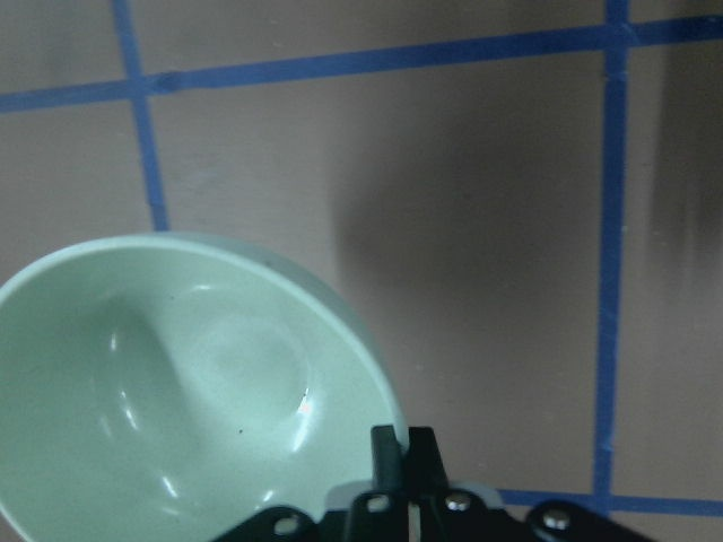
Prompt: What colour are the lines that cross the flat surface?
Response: Blue.

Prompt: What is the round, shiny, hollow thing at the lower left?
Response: It is a bowl.

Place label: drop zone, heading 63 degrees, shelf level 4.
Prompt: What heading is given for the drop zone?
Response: The heading given for the drop zone is 63 degrees.

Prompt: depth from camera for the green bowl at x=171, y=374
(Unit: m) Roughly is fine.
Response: 0.21

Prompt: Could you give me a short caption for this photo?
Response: A robot gripper holds the rim of a pale green bowl above a surface marked with blue lines.

